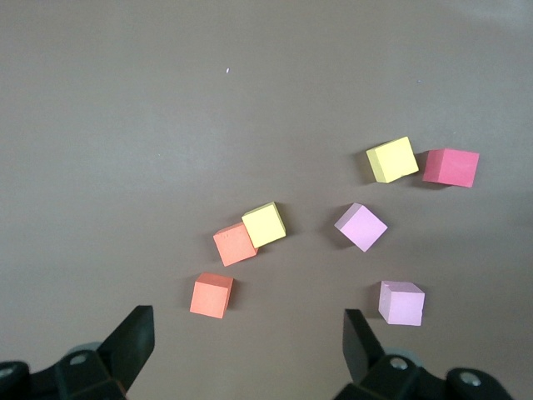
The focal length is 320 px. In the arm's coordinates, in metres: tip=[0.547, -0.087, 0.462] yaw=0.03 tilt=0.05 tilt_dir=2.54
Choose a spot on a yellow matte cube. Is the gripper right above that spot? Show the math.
Yellow matte cube: pixel (263, 222)
Going straight down, the gripper lands at: (273, 225)
Error right in the image ≈ -0.017 m
Error up in the image ≈ 0.006 m
Image right, in the arm's axes = (cos(yaw), sin(yaw)) = (cos(0.03), sin(0.03)) = (1.000, 0.030)
Image up, in the arm's axes = (-sin(yaw), cos(yaw)) = (-0.030, 1.000)
Move = error right × image right + error up × image up = -0.017 × (1.000, 0.030) + 0.006 × (-0.030, 1.000) = (-0.017, 0.005) m
New position = tip + move = (0.547, -0.087) + (-0.017, 0.005) = (0.530, -0.082) m
Distance to move = √((-0.017)² + 0.005²) = 0.018 m
Lined up (within 0.02 m)? 0.018 < 0.02, so yes
